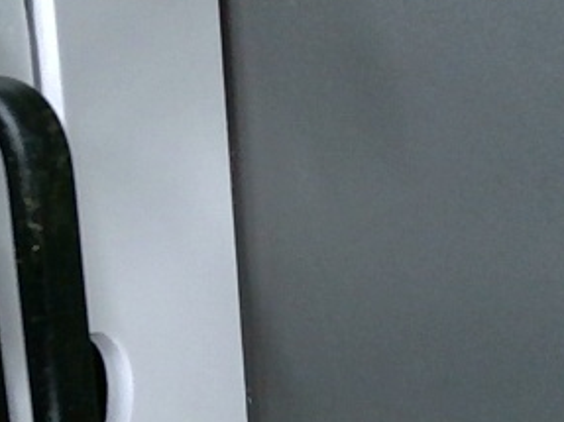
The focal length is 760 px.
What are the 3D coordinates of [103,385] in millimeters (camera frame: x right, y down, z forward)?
(-49, 48, 211)

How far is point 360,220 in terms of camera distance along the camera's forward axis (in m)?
0.287

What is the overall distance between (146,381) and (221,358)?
0.054 metres

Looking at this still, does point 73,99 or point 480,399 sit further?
point 480,399

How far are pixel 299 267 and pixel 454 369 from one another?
2.75 inches

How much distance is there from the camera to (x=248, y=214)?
30.2cm

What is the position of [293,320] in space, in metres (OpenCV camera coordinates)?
(0.005, 0.043, 0.303)

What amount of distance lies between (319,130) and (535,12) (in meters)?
0.086

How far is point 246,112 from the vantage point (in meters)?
0.295

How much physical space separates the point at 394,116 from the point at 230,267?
0.084m

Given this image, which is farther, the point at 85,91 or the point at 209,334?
the point at 209,334

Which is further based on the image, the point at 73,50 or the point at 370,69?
the point at 370,69

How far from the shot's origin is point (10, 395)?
0.177m

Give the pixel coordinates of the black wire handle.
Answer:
(54, 309)

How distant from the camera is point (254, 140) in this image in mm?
296

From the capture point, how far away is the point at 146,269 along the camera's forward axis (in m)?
0.232

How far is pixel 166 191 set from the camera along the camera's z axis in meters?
0.243

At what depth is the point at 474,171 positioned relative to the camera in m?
0.270
